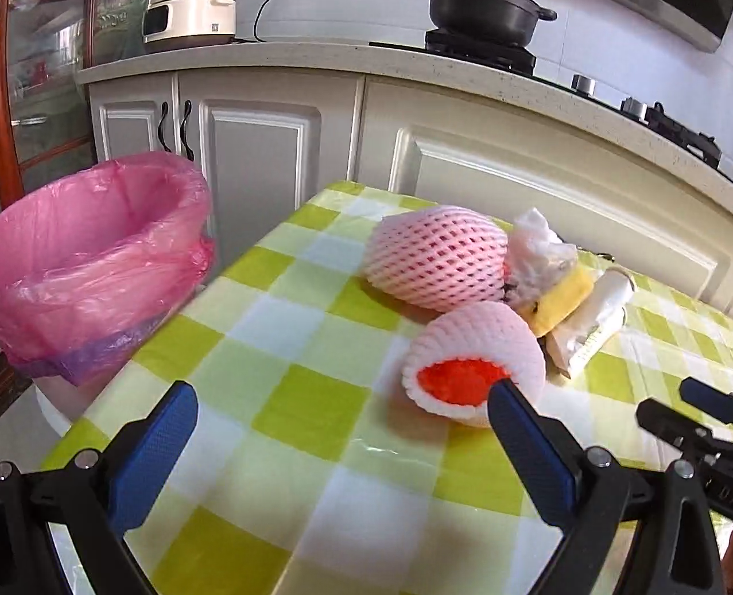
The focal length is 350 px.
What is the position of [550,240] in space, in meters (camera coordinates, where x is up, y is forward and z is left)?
(0.044, 0.251, -0.146)

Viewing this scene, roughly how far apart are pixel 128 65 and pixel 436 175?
672mm

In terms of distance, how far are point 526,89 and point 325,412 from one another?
419mm

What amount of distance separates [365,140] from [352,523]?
48.7cm

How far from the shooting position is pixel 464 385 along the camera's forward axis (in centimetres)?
16.8

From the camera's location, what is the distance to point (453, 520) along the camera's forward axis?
16.0cm

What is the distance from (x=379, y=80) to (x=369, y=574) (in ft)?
1.736

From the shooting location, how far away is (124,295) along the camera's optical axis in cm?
19.4

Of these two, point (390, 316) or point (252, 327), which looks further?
point (390, 316)

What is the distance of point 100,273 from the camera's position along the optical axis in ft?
0.568

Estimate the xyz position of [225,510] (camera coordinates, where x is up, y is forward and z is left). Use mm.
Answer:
(-111, 148, 70)

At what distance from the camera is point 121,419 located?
0.565 feet

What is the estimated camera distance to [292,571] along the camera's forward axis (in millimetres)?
130

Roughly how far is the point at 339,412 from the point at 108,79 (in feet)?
2.923

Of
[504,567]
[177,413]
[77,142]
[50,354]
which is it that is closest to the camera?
[177,413]

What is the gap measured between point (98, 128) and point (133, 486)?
99.2cm

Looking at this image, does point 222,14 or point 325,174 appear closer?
point 325,174

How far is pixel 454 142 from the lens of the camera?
1.482 ft

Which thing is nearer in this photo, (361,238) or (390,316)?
(390,316)

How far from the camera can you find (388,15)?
786mm

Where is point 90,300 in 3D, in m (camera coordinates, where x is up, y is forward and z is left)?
(-0.003, 0.172, 0.172)

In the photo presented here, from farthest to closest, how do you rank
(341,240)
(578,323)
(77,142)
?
(77,142)
(341,240)
(578,323)

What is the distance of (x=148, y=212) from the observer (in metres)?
0.329
